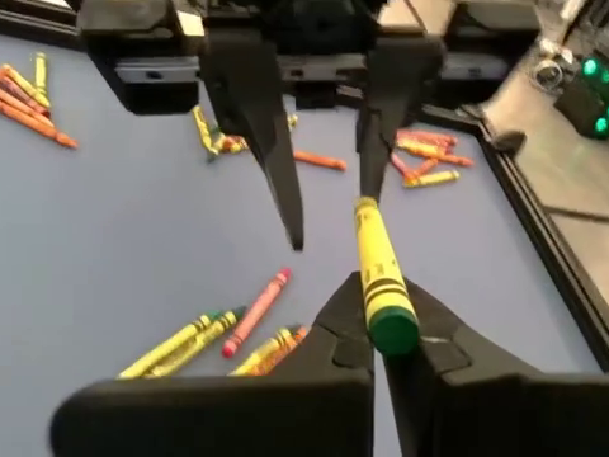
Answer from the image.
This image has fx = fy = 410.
Question: Can you tell how far the yellow crayon at (377, 272) is from the camera?
Answer: Roughly 87 millimetres

Question: Compute the depth of the point at (22, 136) in camera coordinates.
Answer: Roughly 395 millimetres

Question: depth of the point at (213, 33)
Answer: Roughly 158 millimetres

Question: The point at (245, 46) vs the point at (506, 218): is the first one farther from the camera? True or false?
Answer: False

Question: Which one is more in the foreground, the point at (223, 291) or the point at (571, 74)?
Answer: The point at (223, 291)

Question: The point at (576, 179) — depth?
Answer: Roughly 2381 millimetres

